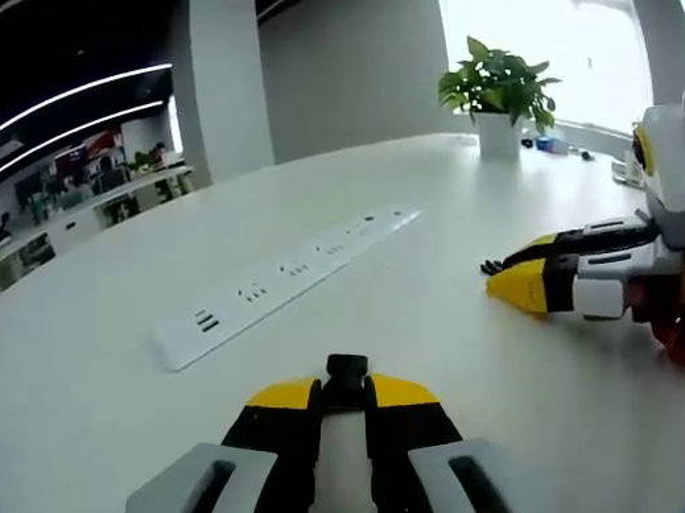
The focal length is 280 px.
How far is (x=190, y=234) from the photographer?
1.117 ft

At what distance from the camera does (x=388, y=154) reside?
0.754 m

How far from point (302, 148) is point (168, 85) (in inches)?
124.76

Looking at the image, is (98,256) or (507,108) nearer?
(98,256)

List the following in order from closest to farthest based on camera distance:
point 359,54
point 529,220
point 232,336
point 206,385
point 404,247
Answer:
1. point 206,385
2. point 232,336
3. point 404,247
4. point 529,220
5. point 359,54

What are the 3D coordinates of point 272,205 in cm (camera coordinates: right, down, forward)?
(-10.6, -7.7, 40.8)

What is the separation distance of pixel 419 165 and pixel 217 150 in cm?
209.1

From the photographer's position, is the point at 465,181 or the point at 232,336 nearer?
the point at 232,336

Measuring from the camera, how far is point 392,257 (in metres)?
0.235

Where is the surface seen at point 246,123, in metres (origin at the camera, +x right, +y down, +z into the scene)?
(-0.878, -1.215, 2.237)

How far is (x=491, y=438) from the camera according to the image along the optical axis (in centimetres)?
8.8

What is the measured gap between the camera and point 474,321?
0.509ft

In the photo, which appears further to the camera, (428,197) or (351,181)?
(351,181)

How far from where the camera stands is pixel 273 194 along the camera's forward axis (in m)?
0.471

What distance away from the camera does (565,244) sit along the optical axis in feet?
0.487

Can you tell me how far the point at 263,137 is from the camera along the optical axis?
7.917 ft

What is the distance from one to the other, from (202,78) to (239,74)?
1.231 feet

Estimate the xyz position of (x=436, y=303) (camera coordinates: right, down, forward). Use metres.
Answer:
(0.062, 0.031, 0.175)

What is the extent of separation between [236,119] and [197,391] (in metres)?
2.564

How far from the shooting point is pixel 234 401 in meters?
0.120

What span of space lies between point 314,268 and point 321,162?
553mm

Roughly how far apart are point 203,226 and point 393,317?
0.311 m

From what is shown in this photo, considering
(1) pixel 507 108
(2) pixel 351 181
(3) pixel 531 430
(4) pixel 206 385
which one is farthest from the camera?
(1) pixel 507 108
